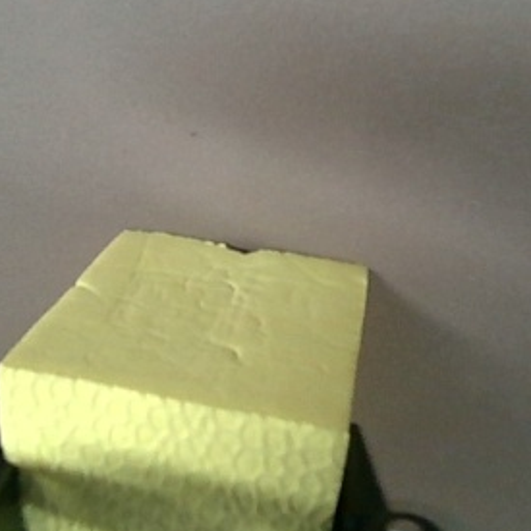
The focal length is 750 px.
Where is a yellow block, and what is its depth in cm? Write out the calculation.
Pixel: (174, 402)
Edge pixels: (0, 418), (340, 471)
Apparent span = √((340 - 0)² + (471 - 418)²) = 344 px
Actual span ≈ 5.9 cm
Distance from the camera = focal length × actual span / apparent span = 750 × 5.9 / 344 = 12.9 cm
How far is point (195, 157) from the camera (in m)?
0.172
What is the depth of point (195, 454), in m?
0.126
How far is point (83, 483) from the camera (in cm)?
13.2
